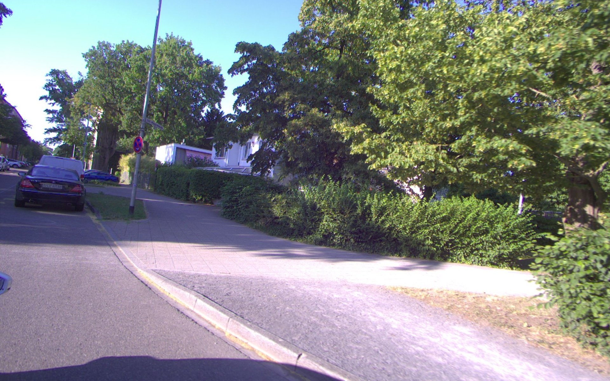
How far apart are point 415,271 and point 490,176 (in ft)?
10.1

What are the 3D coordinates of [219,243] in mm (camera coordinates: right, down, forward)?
(-2353, 1167, 8468)

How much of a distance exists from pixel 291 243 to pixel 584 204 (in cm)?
697

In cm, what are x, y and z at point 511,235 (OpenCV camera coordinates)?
(648, 112, 991)

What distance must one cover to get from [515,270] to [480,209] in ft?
6.98

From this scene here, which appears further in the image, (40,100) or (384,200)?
(40,100)

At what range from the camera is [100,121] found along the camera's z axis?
66876mm

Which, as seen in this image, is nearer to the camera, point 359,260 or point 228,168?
point 359,260

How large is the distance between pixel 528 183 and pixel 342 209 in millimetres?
5807

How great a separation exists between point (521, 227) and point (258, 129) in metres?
10.1

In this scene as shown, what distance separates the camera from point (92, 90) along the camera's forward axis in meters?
47.6

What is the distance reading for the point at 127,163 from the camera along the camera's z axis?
141ft

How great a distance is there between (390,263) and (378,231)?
1543mm

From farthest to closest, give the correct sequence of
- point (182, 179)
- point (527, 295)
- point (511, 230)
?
point (182, 179) > point (511, 230) > point (527, 295)

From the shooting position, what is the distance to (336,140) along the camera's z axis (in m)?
11.1

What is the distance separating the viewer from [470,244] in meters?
10.1

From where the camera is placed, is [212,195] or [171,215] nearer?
[171,215]

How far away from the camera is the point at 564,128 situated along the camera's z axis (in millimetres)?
3123

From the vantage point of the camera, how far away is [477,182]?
17.5 feet

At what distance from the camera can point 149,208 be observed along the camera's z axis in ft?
50.8

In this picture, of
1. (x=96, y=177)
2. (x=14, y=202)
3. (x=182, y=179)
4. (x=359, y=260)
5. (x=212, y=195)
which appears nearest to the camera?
(x=359, y=260)

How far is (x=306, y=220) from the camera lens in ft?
34.3

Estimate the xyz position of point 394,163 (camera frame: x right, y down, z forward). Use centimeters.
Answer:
(145, -57, 518)
